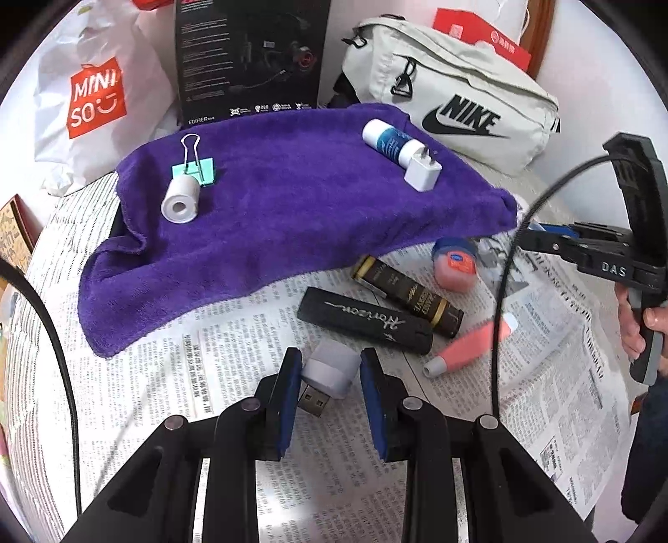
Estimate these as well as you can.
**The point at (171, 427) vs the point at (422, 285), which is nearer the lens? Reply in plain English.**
The point at (171, 427) is the nearer one.

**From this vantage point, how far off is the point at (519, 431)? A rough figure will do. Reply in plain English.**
The depth is 11 centimetres.

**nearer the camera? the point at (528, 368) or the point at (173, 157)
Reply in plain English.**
Closer: the point at (528, 368)

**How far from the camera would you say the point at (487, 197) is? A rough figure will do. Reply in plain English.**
It's 19 centimetres away.

